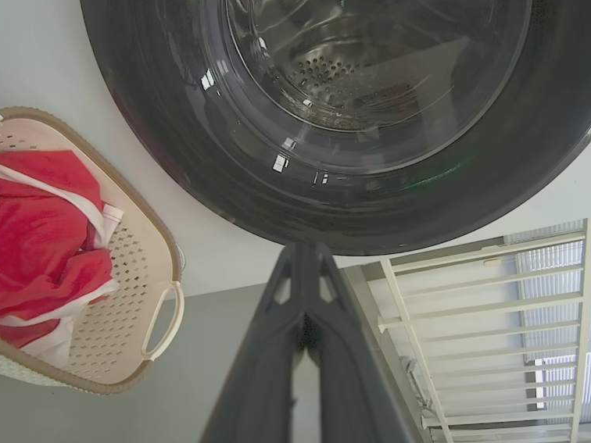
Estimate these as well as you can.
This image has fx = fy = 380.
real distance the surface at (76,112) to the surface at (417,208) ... 426 millimeters
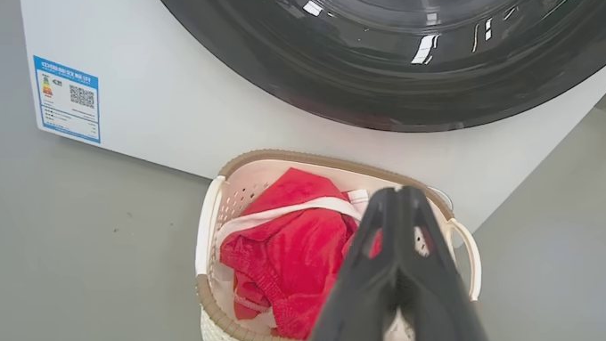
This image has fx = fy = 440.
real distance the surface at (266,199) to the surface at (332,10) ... 235 millimeters
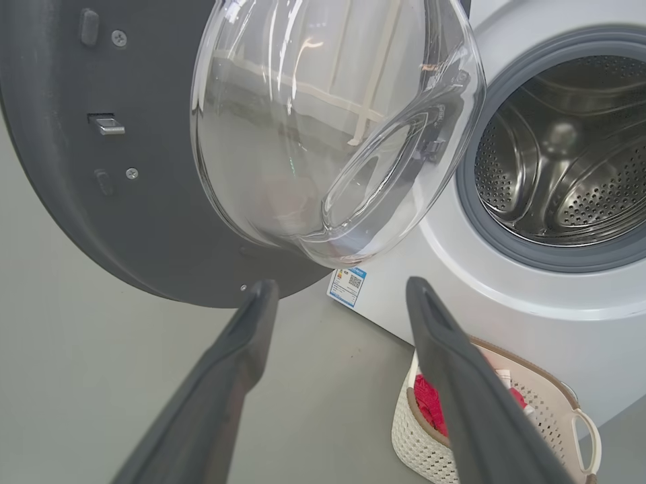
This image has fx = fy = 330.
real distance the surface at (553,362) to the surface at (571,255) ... 199 millimeters
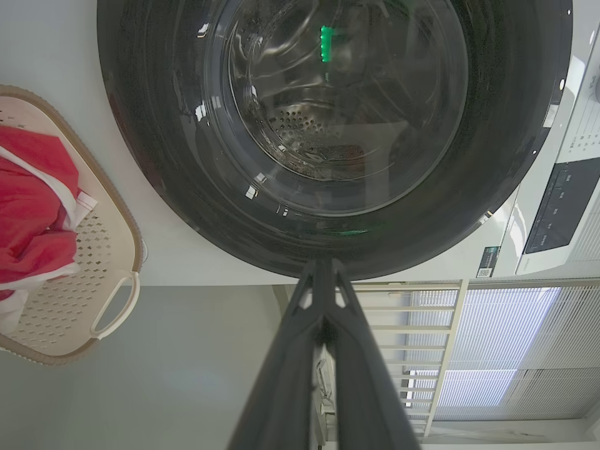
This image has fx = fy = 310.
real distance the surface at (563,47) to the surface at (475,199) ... 170 millimeters
